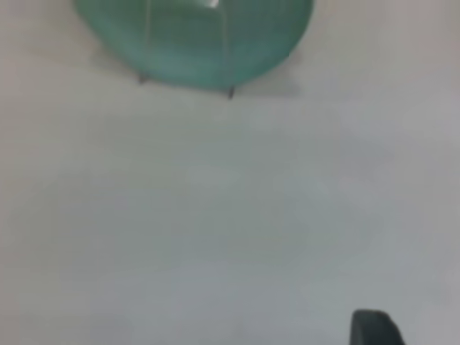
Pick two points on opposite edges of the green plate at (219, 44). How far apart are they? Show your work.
Actual size ~ 18.0 cm
Opposite edges: (106, 44), (296, 44)
Apparent size = 296 - 106 = 190 px
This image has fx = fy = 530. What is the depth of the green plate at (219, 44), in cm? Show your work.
Distance from the camera = focal length * actual size / apparent size = 530 * 18.0 / 190 = 50.2 cm
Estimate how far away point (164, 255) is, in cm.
43.9
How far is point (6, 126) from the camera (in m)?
0.480
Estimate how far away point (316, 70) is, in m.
0.531
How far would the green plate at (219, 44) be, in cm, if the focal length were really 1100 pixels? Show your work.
Distance from the camera = focal length * actual size / apparent size = 1100 * 18.0 / 190 = 104.2 cm
